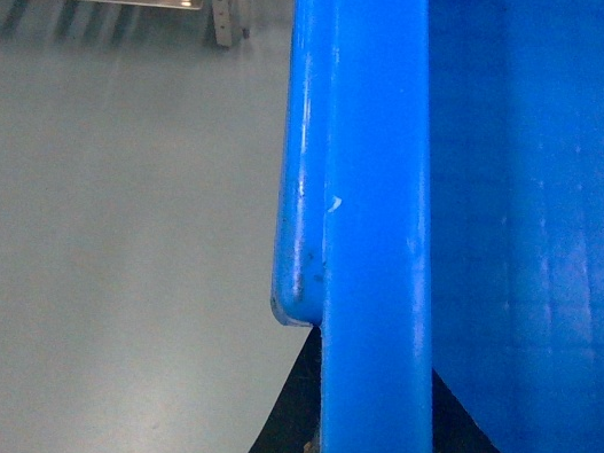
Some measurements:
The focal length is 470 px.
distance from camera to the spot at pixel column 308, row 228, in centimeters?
I'd say 6.9 cm.
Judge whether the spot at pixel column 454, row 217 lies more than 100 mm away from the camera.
Yes
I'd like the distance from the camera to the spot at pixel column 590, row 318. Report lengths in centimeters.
22.0 cm, roughly.
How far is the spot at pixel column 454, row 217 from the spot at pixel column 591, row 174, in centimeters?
7.9 cm or so.
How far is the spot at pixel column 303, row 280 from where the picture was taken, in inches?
Its depth is about 2.7 in.
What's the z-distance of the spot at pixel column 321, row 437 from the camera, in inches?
2.4 in.
